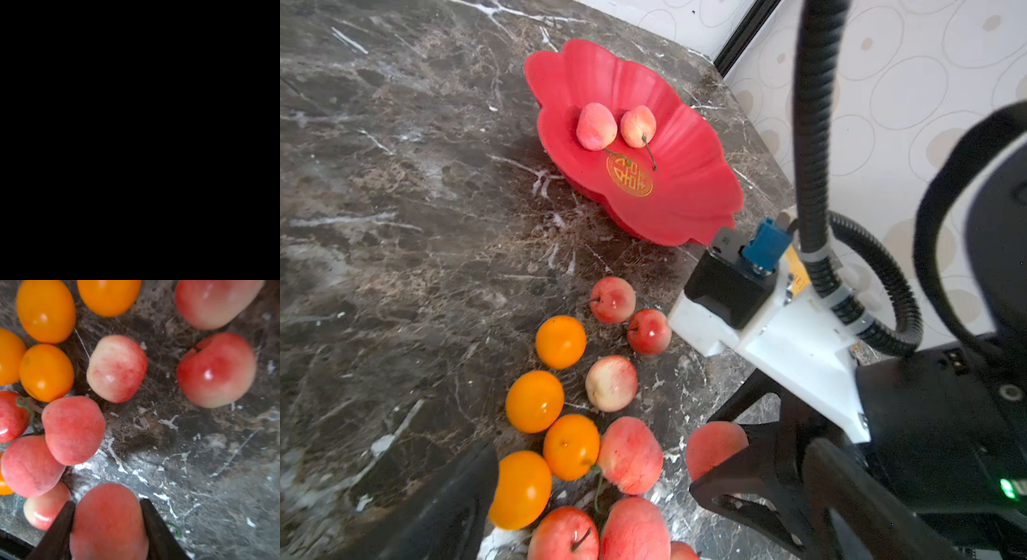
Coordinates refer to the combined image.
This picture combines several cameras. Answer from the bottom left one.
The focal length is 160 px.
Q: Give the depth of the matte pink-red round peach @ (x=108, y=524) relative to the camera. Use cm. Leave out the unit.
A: 6.9
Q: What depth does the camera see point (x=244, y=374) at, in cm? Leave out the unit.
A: 8.5
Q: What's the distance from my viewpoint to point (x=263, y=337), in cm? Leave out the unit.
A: 11.1
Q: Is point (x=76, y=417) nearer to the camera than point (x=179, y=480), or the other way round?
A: point (x=76, y=417)
